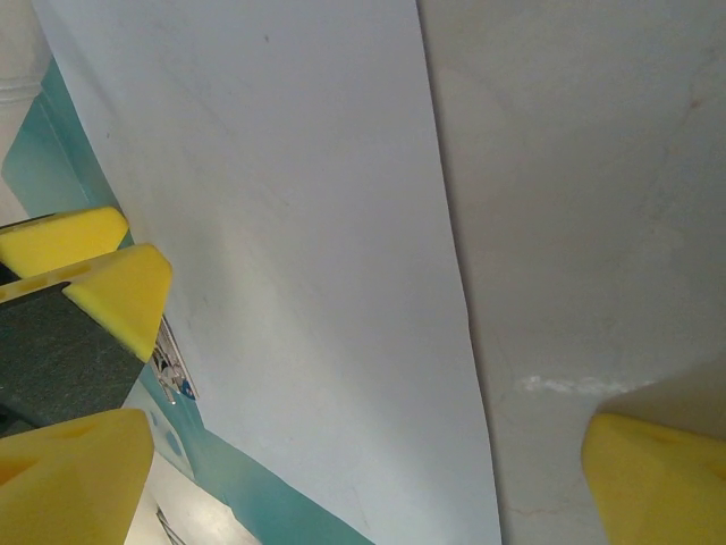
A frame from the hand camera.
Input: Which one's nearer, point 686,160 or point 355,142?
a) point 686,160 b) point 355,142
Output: a)
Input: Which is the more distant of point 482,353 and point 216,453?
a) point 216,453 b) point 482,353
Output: a)
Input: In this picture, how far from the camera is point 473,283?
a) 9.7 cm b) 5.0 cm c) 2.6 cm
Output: a)
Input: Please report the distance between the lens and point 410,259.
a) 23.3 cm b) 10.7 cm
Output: b)
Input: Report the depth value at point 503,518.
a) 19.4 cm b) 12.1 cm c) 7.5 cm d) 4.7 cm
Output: b)
